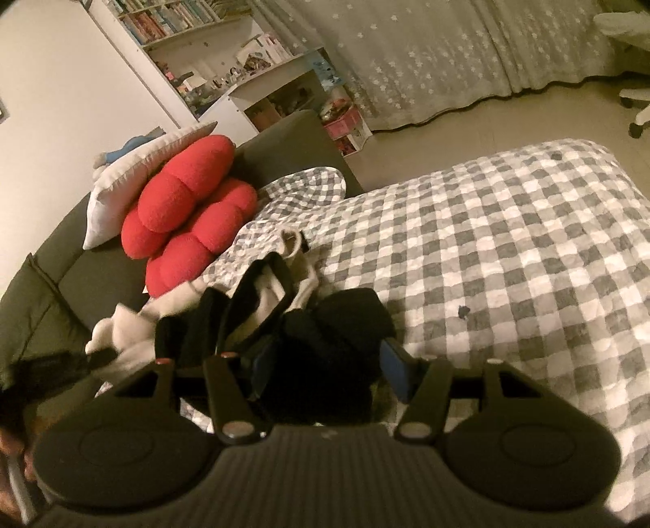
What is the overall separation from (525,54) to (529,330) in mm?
1682

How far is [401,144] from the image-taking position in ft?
5.083

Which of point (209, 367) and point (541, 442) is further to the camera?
point (209, 367)

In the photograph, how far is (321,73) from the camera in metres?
1.450

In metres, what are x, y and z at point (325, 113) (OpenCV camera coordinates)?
(-0.010, -0.987, 1.731)

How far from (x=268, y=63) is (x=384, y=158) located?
96.8cm

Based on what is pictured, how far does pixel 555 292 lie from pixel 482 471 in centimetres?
18.2

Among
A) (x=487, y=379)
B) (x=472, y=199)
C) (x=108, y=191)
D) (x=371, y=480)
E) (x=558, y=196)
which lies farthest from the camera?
(x=108, y=191)

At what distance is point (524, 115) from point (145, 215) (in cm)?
155.4

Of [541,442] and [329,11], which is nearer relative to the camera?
[541,442]

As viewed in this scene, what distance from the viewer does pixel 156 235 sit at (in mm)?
577

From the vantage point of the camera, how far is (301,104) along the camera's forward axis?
170.4cm

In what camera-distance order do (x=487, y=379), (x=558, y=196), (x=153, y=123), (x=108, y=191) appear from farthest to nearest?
(x=153, y=123), (x=108, y=191), (x=558, y=196), (x=487, y=379)

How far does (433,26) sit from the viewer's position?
3.747ft

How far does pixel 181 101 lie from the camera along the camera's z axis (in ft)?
3.670

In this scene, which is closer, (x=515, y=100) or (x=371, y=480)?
(x=371, y=480)

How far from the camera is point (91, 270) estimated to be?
70.6cm

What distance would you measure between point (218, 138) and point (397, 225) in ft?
1.723

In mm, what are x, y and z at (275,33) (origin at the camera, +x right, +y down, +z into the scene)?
(-340, -1550, 1515)

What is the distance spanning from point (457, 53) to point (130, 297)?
1.847 metres

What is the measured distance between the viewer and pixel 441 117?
152.9 centimetres

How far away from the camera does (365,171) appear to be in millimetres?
1560

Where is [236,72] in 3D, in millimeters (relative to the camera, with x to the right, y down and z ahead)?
(-543, -1185, 1468)
